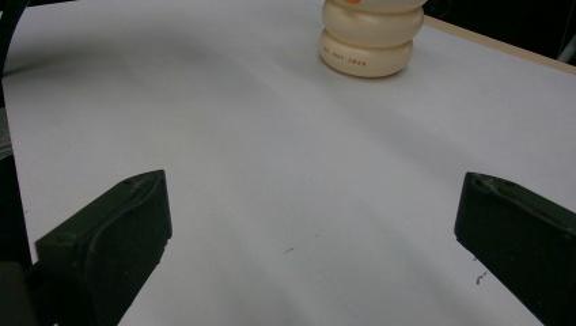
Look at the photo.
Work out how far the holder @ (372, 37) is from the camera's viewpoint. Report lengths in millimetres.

The camera sees the holder @ (372, 37) at a depth of 276 millimeters.

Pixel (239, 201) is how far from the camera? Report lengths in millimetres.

From where the picture was taken, pixel (239, 201) is about 195 millimeters away.

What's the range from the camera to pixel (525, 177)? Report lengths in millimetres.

Measured from the camera, pixel (525, 177) is 217 millimeters away.

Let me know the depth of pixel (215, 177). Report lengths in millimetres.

Pixel (215, 177) is at a depth of 210 millimeters.

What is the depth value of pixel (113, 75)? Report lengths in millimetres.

From where the picture was taken, pixel (113, 75) is about 307 millimeters away.

